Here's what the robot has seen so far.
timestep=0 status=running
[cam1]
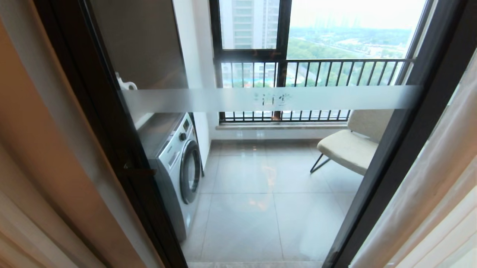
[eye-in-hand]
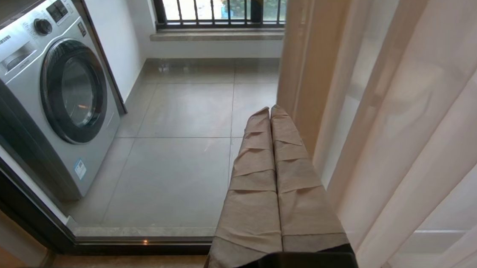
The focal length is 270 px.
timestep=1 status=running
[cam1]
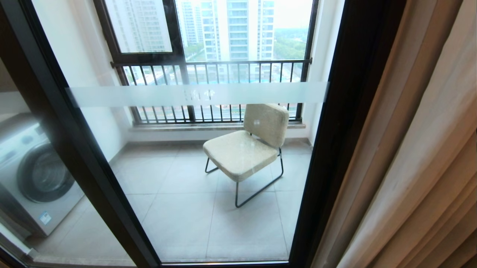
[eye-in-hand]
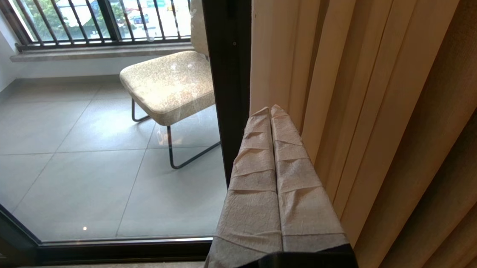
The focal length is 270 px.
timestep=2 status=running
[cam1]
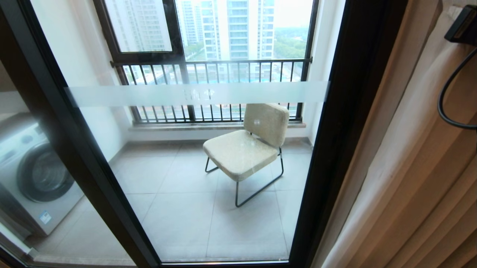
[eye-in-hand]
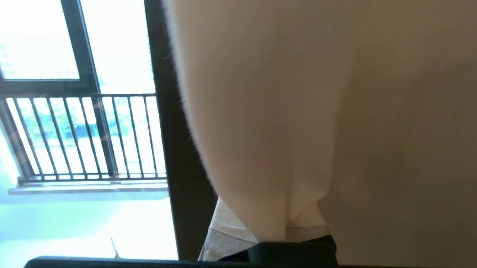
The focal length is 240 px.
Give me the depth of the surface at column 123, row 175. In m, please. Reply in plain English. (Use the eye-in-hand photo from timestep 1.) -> In camera coordinates, the surface at column 123, row 175 has a depth of 1.605 metres.
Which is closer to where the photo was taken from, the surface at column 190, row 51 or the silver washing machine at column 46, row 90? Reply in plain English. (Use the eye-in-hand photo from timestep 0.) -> In the comparison between the surface at column 190, row 51 and the silver washing machine at column 46, row 90, the closer to the camera is the silver washing machine at column 46, row 90.
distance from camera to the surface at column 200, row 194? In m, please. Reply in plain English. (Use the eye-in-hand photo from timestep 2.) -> The camera's distance to the surface at column 200, row 194 comes out to 0.358 metres.
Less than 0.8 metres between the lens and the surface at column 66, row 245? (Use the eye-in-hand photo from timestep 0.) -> no
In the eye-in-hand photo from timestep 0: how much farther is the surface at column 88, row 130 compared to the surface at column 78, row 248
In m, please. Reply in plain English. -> Along the depth axis, the surface at column 88, row 130 lies beyond the surface at column 78, row 248 by 0.197 metres.
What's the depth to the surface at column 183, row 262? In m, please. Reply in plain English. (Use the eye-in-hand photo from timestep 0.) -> The surface at column 183, row 262 appears at a camera distance of 1.194 metres.
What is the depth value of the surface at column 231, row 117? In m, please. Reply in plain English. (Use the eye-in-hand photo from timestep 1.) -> The camera's distance to the surface at column 231, row 117 comes out to 0.720 metres.
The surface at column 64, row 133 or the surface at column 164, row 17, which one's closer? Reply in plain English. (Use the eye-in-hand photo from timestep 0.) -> Between the surface at column 164, row 17 and the surface at column 64, row 133, the one closer to the camera is the surface at column 64, row 133.
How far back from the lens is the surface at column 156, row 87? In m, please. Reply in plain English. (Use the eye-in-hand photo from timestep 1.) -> Judging by eye, the surface at column 156, row 87 is 1.529 metres from the camera.
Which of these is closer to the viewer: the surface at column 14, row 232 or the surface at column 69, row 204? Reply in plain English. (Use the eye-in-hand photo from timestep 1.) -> Of the surface at column 14, row 232 and the surface at column 69, row 204, the camera is closer to the surface at column 14, row 232.
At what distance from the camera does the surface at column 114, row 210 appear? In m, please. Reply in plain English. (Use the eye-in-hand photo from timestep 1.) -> The surface at column 114, row 210 is at a depth of 1.445 metres.
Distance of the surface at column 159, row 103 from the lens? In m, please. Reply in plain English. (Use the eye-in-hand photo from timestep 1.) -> Measured from the camera, the surface at column 159, row 103 is 1.401 metres away.
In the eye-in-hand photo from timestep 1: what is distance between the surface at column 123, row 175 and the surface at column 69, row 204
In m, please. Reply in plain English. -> The distance separating the surface at column 123, row 175 and the surface at column 69, row 204 is roughly 0.301 metres.
